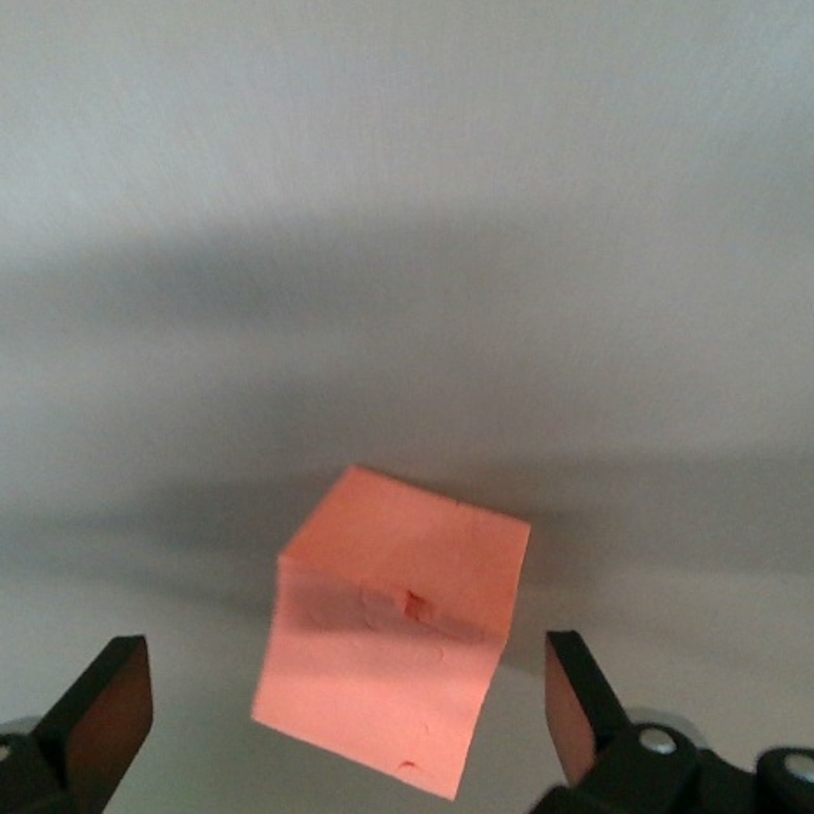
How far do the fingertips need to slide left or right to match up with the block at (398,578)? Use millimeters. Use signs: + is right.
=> 12
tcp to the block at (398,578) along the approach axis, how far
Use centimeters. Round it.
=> 2
